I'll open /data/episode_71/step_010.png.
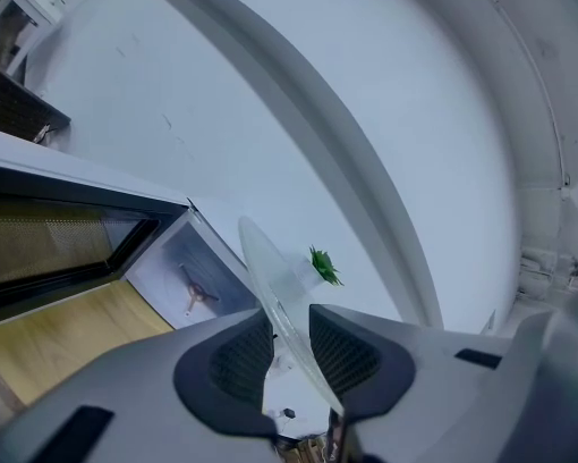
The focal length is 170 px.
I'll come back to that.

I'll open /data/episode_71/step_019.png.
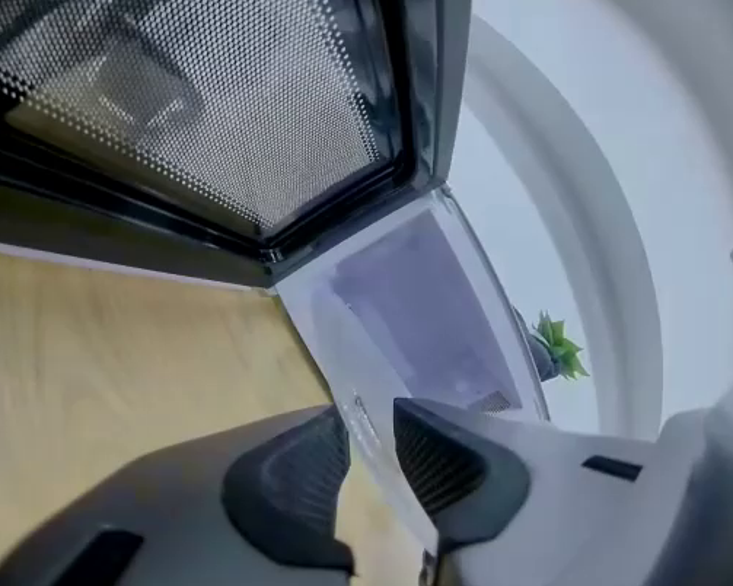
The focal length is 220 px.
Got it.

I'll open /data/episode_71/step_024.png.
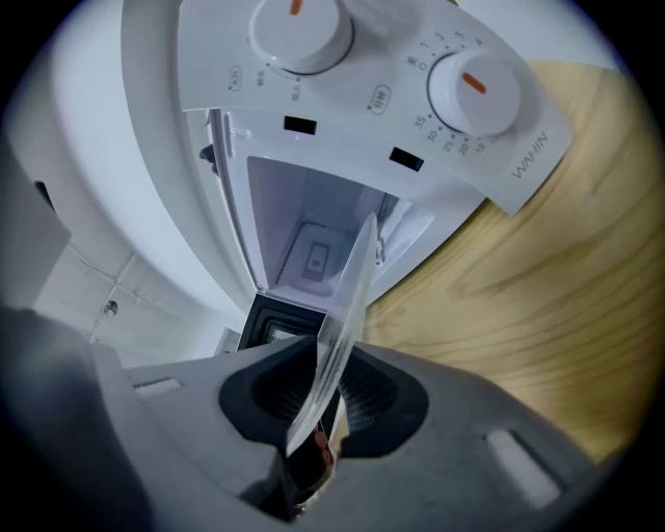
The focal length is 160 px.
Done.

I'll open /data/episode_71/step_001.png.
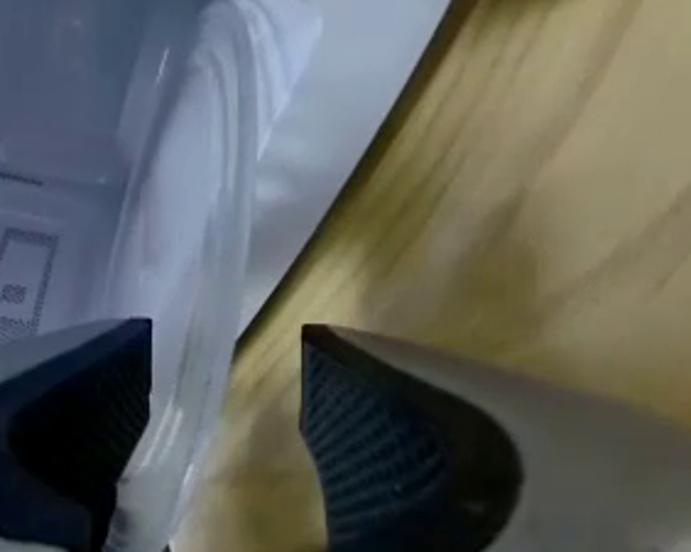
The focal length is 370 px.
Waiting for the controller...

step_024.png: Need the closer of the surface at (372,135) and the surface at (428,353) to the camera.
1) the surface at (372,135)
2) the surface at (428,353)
1
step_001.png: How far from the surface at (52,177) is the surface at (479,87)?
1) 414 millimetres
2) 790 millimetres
1
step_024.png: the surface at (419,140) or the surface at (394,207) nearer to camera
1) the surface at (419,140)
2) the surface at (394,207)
1
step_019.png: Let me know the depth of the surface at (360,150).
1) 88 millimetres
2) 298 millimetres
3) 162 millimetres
3
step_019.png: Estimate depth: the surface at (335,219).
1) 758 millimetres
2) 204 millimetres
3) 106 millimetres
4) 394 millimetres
2
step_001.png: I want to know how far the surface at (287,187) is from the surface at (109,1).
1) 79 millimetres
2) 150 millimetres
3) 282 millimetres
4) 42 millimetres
3
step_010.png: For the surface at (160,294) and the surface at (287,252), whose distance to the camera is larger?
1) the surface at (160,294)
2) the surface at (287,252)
2
